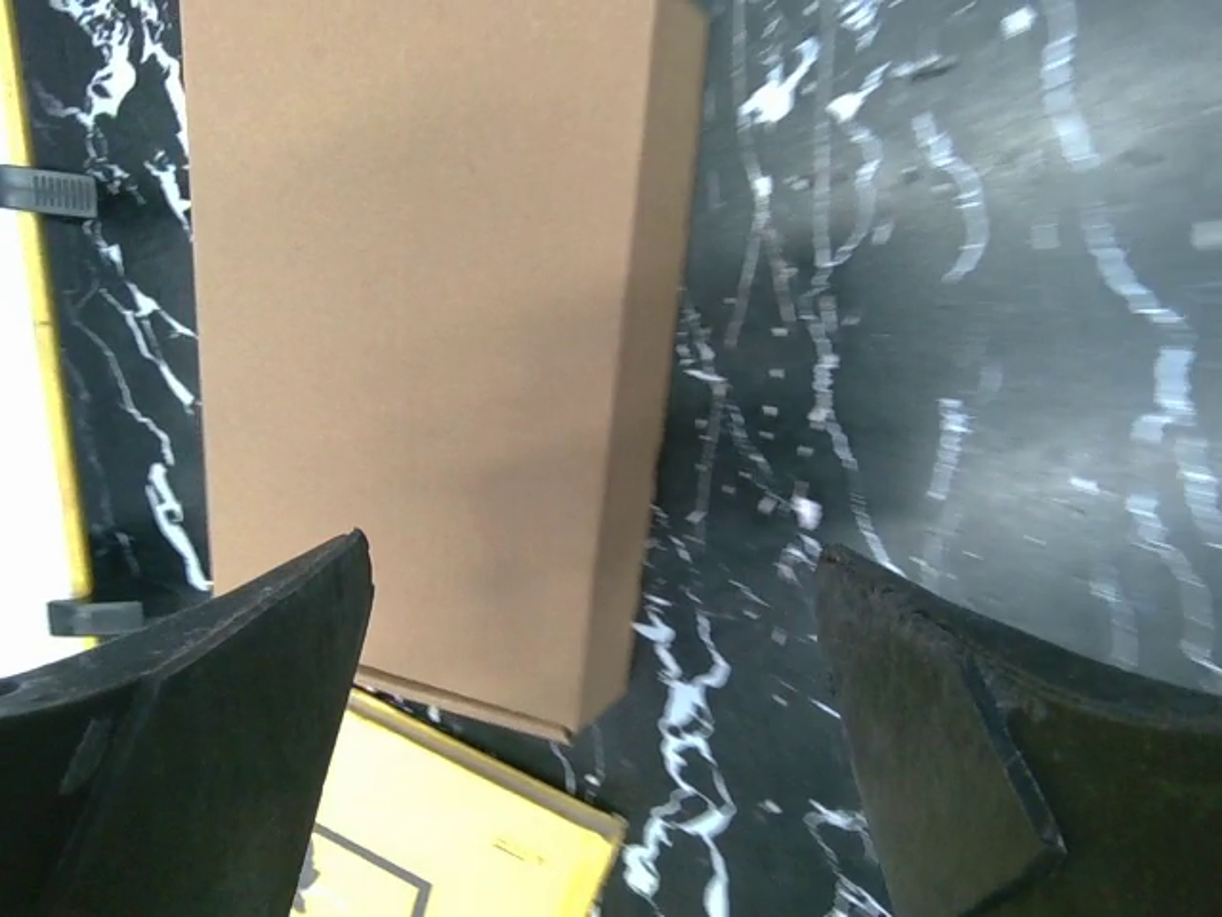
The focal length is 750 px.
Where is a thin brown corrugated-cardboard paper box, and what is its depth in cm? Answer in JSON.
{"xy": [443, 186], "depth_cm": 18.6}
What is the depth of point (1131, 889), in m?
0.063
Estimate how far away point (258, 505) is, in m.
0.235
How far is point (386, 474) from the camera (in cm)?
21.5
